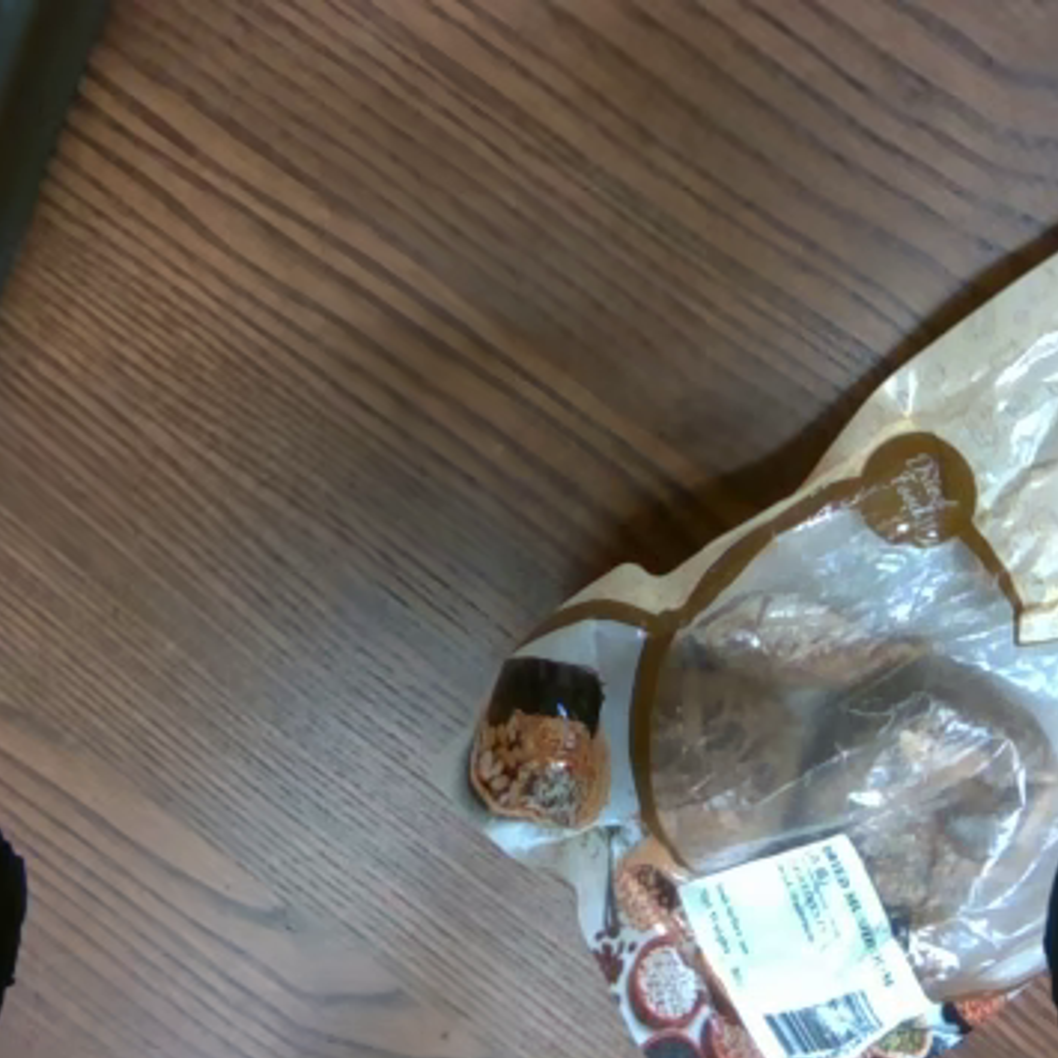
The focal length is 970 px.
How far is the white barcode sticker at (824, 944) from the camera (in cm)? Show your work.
Actual size ≈ 3.8 cm
Endpoints: (728, 991), (884, 916)
Size in the image = √((884 − 728)² + (991 − 916)²) = 173 px
Distance = focal length × actual size / size in the image = 970 × 3.8 / 173 = 21.3 cm
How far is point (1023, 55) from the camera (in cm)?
19.0
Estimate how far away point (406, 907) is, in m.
0.26
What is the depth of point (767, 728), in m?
0.20
